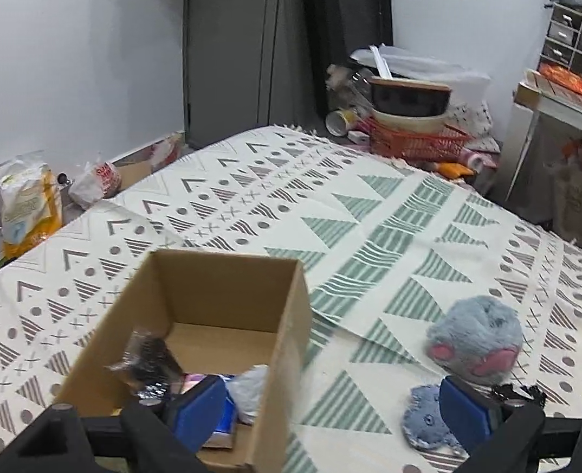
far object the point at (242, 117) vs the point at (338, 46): The point at (242, 117)
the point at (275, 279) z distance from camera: 0.357 meters
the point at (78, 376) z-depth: 0.256 meters
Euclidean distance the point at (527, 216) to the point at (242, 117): 1.110 meters
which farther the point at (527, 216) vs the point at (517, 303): The point at (527, 216)
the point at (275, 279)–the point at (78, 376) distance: 0.187 meters
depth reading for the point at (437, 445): 0.293 meters
